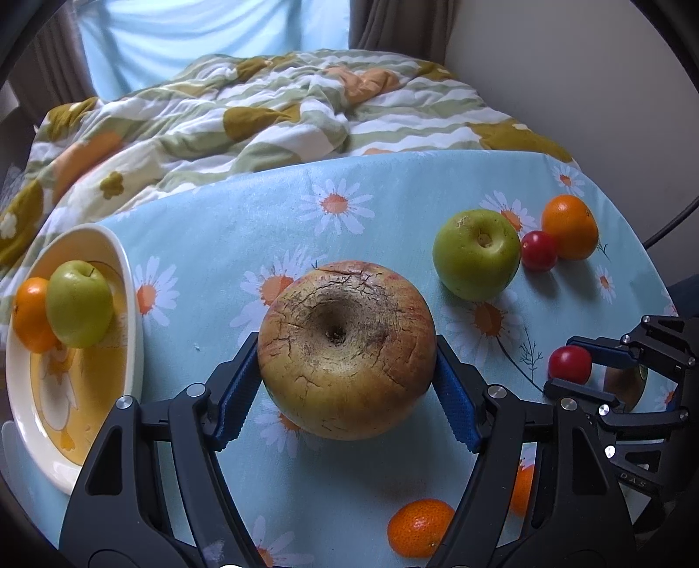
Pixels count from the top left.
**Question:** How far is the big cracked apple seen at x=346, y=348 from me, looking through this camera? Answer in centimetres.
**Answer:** Its depth is about 8.4 centimeters.

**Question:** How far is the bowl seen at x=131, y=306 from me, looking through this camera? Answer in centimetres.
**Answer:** Its depth is about 10.7 centimeters.

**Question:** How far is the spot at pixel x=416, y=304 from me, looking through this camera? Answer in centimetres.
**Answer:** Its depth is about 9.2 centimeters.

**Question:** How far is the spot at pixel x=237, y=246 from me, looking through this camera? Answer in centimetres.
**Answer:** Its depth is about 17.0 centimeters.

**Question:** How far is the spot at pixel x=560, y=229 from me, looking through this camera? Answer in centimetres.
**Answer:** Its depth is about 15.9 centimeters.

